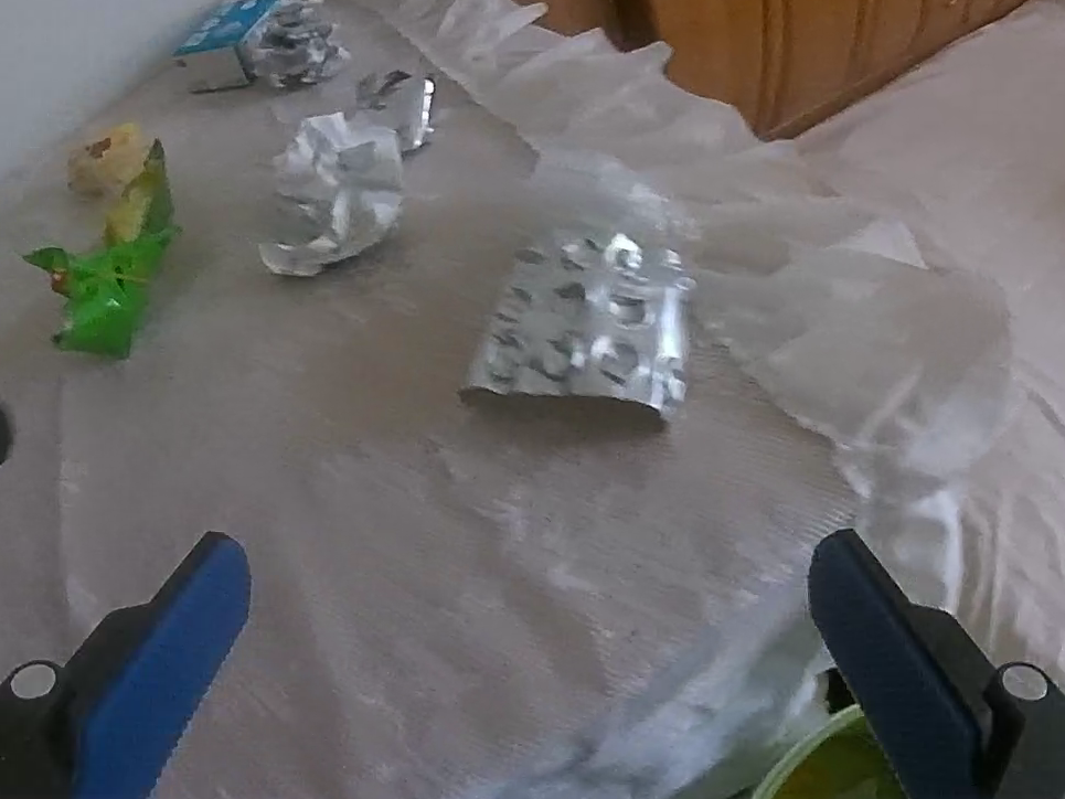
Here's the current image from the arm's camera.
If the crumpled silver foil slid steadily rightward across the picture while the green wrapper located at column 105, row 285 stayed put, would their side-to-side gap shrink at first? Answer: no
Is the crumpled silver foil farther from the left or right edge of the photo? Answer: right
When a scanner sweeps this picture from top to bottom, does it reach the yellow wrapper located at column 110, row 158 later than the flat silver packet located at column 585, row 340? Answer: no
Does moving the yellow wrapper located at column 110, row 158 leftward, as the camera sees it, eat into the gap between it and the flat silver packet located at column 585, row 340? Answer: no
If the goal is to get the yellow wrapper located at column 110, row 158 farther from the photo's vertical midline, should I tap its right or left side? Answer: right
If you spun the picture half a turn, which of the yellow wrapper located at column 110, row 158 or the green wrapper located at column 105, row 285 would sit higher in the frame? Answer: the green wrapper
